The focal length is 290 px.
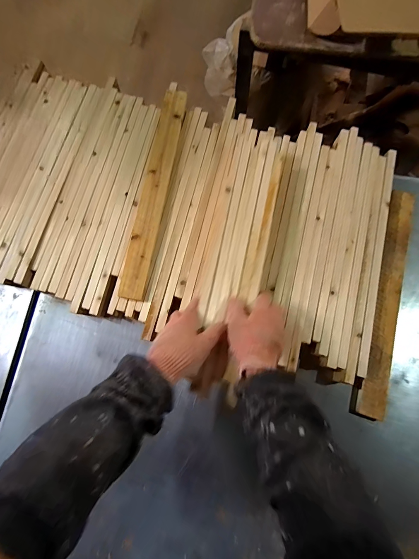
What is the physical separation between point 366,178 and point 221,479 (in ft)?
2.249

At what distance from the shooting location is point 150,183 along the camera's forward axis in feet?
2.023

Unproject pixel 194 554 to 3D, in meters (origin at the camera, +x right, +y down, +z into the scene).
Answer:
(-0.026, 0.491, 0.516)

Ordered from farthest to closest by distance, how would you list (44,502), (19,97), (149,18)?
(149,18)
(19,97)
(44,502)

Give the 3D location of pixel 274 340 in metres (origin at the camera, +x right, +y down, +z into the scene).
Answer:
(0.103, 0.098, 0.458)

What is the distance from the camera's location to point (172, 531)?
1.733 feet

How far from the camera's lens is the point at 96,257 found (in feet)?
1.973

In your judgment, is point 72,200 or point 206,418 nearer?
point 206,418

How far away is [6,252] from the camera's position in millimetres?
597

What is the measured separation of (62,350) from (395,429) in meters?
0.692

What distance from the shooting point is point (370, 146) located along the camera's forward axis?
65.8 cm

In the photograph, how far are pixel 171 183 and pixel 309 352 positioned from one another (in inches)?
18.10

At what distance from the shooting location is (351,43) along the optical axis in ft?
2.461

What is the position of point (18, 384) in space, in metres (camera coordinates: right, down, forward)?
(-0.388, 0.214, 0.588)

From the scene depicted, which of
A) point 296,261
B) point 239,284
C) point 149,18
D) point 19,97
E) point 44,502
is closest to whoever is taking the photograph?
point 44,502

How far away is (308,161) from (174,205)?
1.037 feet

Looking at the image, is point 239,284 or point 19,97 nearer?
point 239,284

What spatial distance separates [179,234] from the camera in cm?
61.1

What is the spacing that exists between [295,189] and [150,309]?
0.404 meters

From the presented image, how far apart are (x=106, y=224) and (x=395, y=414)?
709 mm

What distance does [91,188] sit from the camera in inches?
24.95

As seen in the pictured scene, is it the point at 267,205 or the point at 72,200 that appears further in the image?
the point at 72,200

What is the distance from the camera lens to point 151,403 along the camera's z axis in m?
0.376
